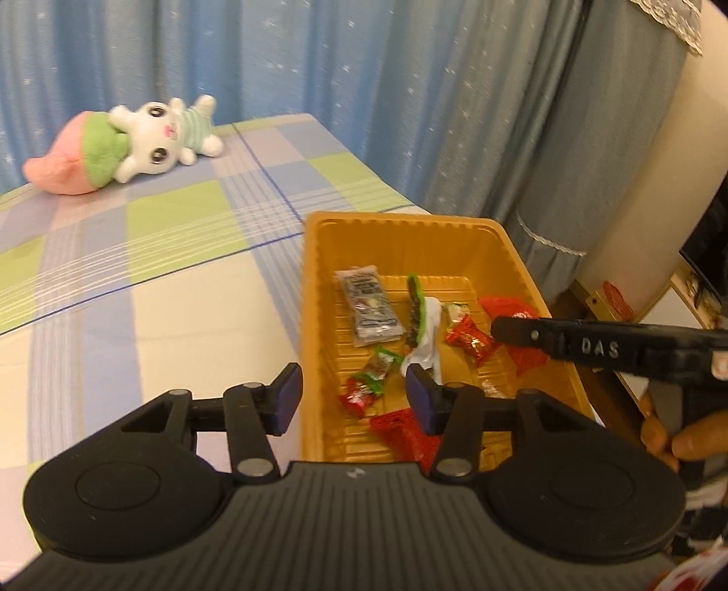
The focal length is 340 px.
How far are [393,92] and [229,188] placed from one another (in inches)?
23.47

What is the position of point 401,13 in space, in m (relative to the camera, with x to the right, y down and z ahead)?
(0.117, -0.692, 0.645)

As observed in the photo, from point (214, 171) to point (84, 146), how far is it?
225 mm

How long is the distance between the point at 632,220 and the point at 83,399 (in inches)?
65.51

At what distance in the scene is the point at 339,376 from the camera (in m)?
0.284

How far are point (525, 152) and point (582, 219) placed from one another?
1.067 feet

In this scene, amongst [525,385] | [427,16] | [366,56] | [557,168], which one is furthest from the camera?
[557,168]

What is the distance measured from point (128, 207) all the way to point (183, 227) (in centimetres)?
12.2

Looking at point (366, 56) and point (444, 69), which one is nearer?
point (366, 56)

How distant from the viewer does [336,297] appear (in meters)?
0.340

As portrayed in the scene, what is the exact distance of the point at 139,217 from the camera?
39.3cm

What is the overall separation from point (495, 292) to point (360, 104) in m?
0.740

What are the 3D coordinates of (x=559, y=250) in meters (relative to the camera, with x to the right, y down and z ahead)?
(0.793, -0.146, 1.146)

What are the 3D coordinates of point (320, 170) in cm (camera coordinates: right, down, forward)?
(-5.4, -18.3, 50.6)

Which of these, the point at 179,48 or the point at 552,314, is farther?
the point at 552,314

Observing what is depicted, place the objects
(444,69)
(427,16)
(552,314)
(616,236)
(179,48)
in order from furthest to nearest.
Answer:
(552,314), (616,236), (444,69), (427,16), (179,48)

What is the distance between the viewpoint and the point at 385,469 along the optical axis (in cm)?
6.1

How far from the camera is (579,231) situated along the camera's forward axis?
1.071 metres

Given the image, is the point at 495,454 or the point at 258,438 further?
the point at 495,454

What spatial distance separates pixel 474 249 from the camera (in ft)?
1.185

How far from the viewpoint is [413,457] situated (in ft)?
0.692

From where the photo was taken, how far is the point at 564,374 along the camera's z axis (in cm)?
23.1

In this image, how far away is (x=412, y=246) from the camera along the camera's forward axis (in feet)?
1.159
